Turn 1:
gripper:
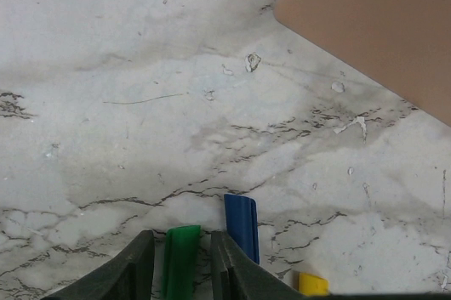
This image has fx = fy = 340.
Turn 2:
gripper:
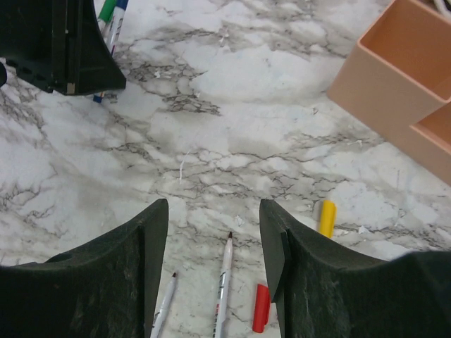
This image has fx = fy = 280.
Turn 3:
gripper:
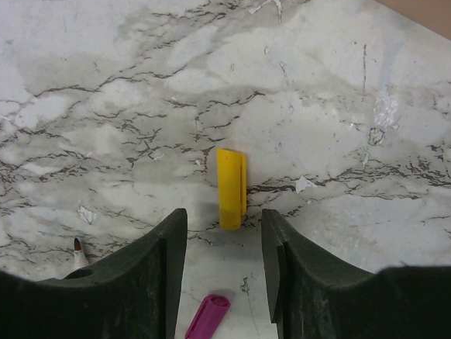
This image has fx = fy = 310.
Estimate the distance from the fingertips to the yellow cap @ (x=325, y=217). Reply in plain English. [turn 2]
Around 0.161 m to the yellow cap @ (x=325, y=217).
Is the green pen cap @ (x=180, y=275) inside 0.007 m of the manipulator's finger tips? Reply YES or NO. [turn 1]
NO.
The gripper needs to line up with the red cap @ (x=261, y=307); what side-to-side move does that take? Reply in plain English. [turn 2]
About 0.038 m right, I think.
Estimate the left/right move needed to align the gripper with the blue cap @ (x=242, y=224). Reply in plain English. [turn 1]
0.027 m right, more or less.
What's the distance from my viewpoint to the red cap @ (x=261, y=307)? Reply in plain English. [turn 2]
I'd say 0.255 m.
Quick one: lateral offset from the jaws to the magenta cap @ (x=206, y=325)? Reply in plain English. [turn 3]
Estimate: 0.012 m left.
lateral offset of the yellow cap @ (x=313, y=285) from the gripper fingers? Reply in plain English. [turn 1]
Estimate: 0.058 m right.
